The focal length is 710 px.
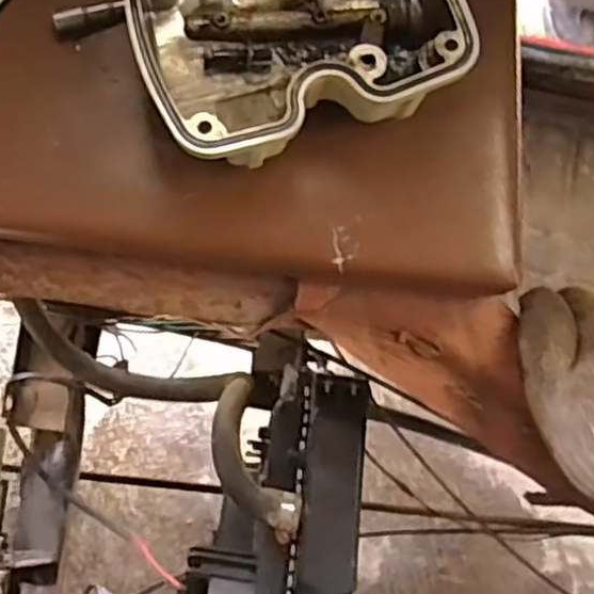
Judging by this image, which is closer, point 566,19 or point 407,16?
point 407,16

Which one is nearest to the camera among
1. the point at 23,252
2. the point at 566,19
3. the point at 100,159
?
the point at 100,159

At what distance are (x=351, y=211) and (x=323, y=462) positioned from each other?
18.7cm

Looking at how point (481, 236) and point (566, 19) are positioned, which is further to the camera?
point (566, 19)

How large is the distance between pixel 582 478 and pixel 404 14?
0.26m

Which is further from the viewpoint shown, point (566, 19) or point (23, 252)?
point (566, 19)

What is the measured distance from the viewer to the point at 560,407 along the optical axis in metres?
0.40

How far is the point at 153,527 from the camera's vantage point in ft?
3.54

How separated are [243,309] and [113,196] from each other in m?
0.11

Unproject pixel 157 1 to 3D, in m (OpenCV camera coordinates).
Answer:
(-0.076, -0.162, 0.371)

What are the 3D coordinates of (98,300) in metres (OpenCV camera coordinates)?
(-0.119, 0.002, 0.419)

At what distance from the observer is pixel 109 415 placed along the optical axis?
110.6cm

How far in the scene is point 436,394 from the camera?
0.44m

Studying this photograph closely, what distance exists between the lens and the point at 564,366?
0.40m

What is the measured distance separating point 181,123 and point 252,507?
29.3cm

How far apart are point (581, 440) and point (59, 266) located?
30.5cm

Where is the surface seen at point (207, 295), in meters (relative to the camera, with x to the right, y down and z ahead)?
(-0.055, -0.001, 0.430)

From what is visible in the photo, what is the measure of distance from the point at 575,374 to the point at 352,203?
14.6 cm

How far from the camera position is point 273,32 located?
15.10 inches

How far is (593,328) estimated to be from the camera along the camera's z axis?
415 mm

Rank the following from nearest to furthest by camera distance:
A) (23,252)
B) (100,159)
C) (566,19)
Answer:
(100,159) < (23,252) < (566,19)

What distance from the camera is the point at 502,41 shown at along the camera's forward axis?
1.378 ft

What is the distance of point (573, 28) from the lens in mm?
1280
